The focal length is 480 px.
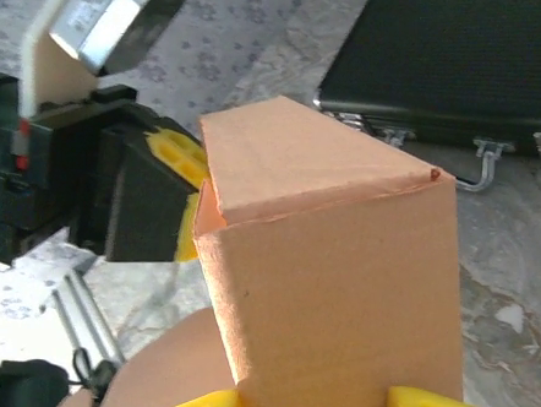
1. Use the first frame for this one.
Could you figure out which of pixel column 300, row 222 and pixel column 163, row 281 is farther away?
Pixel column 163, row 281.
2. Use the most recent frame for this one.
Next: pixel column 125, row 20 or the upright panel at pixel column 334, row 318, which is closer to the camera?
The upright panel at pixel column 334, row 318.
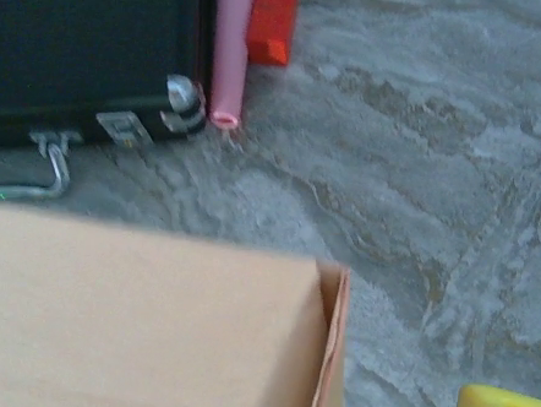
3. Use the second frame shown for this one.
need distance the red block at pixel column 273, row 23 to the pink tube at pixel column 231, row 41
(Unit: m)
0.03 meters.
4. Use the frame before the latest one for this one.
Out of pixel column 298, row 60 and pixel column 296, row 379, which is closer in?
Pixel column 296, row 379.
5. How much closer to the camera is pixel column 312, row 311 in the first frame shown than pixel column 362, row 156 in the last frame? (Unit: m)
0.27 meters.
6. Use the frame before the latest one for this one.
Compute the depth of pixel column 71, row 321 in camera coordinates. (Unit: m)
0.69 meters.
